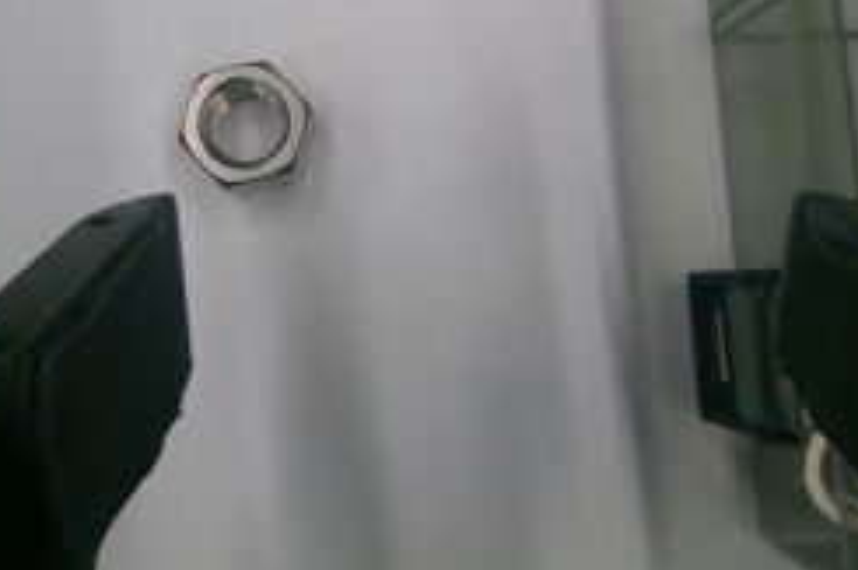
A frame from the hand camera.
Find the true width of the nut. Just about 2.1 cm.
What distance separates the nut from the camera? About 13.5 cm from the camera.
